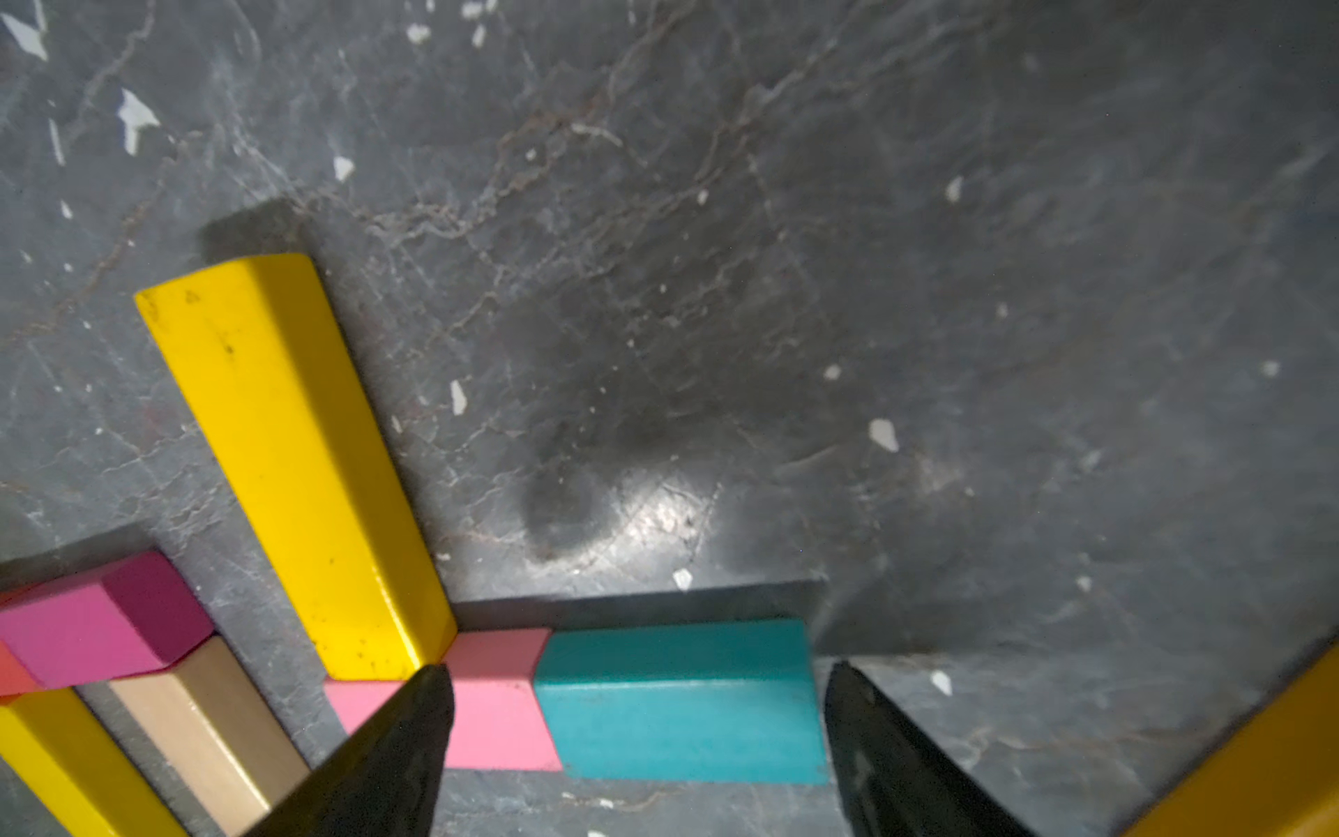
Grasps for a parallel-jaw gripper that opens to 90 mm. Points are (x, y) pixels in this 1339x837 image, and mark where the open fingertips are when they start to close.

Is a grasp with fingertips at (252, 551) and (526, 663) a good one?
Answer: No

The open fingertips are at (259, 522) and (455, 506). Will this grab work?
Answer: Yes

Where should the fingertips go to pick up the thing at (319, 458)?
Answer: [[273, 579], [501, 580]]

